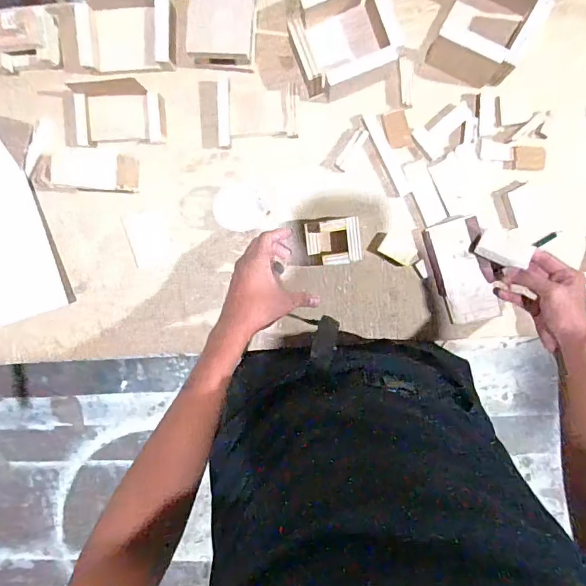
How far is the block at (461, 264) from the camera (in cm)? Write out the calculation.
Edges: (448, 220), (474, 323)
True span ≈ 15.6 cm
Span in pixels = √((474 − 448)² + (323 − 220)²) = 106 px
Focal length ≈ 440 px
Depth = focal length × true span ÷ span in pixels = 440 × 15.6 ÷ 106 = 64.8 cm
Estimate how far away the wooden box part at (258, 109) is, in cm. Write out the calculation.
Edges: (218, 113), (296, 113)
True span ≈ 11.2 cm
Span in pixels = 296 − 218 = 78 px
Depth = focal length × true span ÷ span in pixels = 440 × 11.2 ÷ 78 = 63.2 cm
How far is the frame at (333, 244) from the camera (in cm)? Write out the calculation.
Edges: (304, 240), (361, 240)
True span ≈ 8.2 cm
Span in pixels = 361 − 304 = 57 px
Depth = focal length × true span ÷ span in pixels = 440 × 8.2 ÷ 57 = 63.3 cm
